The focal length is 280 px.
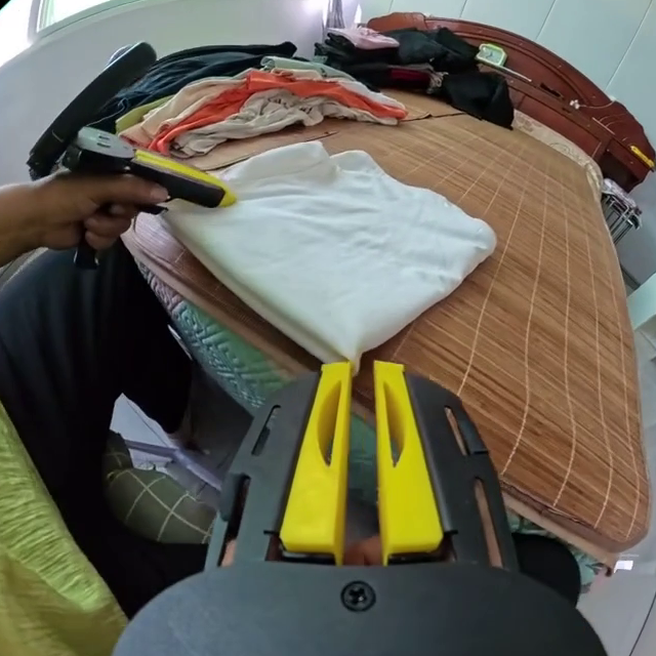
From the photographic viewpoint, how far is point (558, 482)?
197 mm

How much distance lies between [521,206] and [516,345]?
526 mm

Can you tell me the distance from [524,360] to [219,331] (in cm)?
37.6

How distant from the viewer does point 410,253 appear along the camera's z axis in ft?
1.230

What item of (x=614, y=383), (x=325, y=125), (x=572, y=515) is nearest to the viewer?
(x=572, y=515)

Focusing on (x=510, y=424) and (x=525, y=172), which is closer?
(x=510, y=424)

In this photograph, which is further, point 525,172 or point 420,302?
point 525,172

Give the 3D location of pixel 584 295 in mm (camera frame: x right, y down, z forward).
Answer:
(521, -93, 440)

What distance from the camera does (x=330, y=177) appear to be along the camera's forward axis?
1.573ft

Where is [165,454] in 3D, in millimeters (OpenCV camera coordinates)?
(-398, 280, 580)

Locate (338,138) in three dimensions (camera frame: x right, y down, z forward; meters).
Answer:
(0.014, -0.504, 0.685)

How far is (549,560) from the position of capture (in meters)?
0.167

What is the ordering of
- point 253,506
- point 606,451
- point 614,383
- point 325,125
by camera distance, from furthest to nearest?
1. point 325,125
2. point 614,383
3. point 606,451
4. point 253,506

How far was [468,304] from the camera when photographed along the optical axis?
363mm

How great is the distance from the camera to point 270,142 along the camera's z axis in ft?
2.088

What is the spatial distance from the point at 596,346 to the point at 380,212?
440mm

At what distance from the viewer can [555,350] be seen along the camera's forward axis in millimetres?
338

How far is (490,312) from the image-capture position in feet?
1.191

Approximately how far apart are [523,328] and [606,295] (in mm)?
373

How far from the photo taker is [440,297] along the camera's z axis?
0.328 m

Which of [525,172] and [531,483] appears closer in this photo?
[531,483]

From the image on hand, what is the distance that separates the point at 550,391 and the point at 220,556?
0.374 metres

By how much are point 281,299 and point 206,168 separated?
0.446 meters
